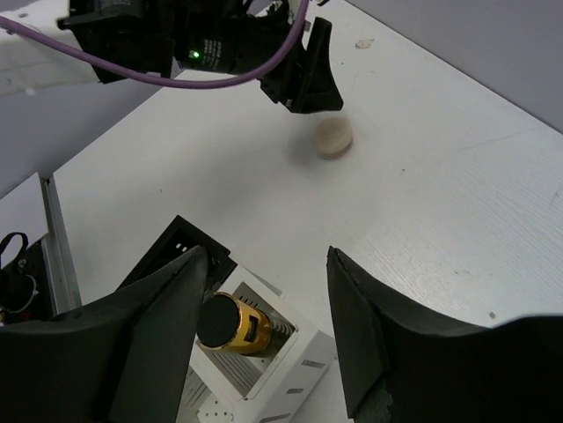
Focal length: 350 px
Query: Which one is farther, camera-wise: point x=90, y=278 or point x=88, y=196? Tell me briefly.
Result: From the camera's viewpoint, the farther of point x=90, y=278 and point x=88, y=196 is point x=88, y=196.
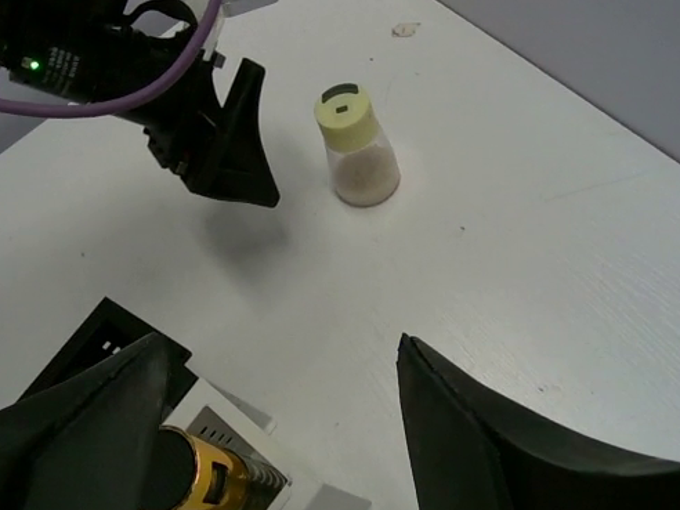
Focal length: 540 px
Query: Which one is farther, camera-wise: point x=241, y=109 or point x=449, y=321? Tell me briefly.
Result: From the camera's viewpoint, the farther of point x=241, y=109 and point x=449, y=321 is point x=449, y=321.
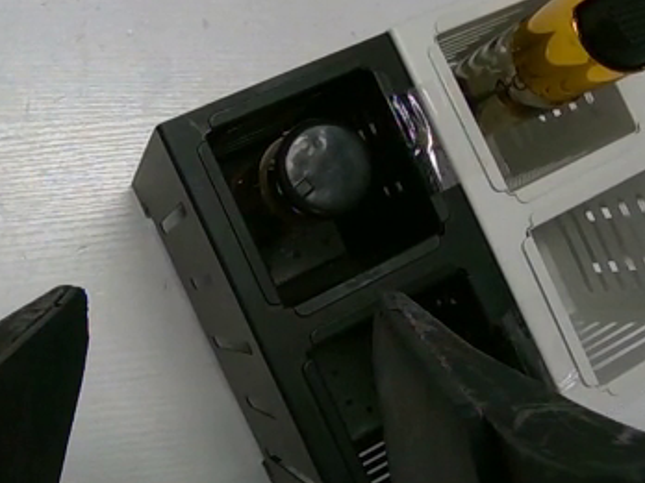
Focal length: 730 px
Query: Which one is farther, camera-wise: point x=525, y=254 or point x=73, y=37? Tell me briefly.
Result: From the camera's viewpoint, the farther of point x=525, y=254 and point x=73, y=37 is point x=73, y=37.
